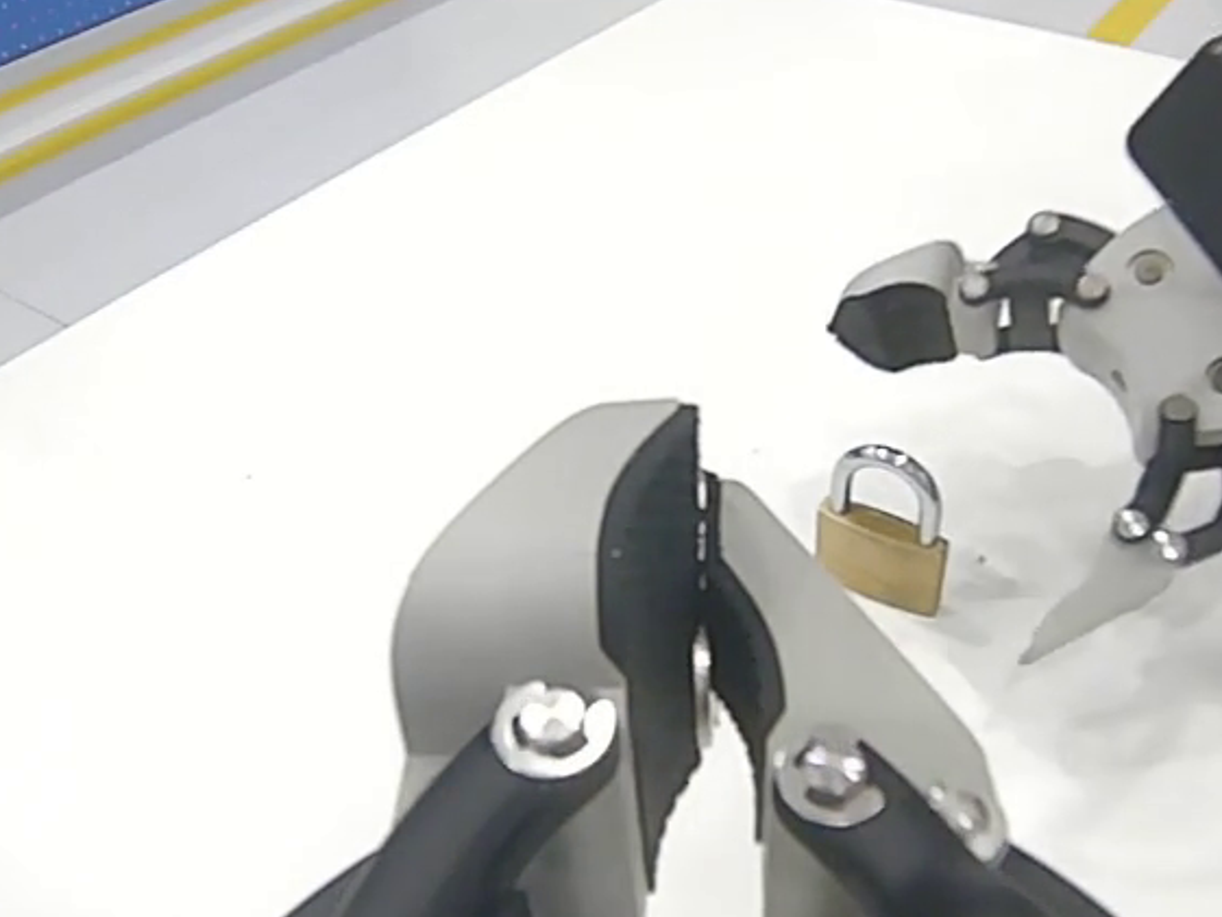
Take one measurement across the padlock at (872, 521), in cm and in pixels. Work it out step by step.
Physical size ~ 4.2 cm
Edges: (822, 506), (945, 543)
Size in the image = sqrt((945 - 822)**2 + (543 - 506)**2) = 128 px
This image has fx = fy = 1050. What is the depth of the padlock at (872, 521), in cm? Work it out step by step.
Distance = focal length * physical size / size in the image = 1050 * 4.2 / 128 = 34.5 cm
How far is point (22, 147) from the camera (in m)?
1.87
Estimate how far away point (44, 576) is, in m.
0.38
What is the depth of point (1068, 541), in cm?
37.6
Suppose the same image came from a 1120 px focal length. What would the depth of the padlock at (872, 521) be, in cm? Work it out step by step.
Distance = focal length * physical size / size in the image = 1120 * 4.2 / 128 = 36.8 cm
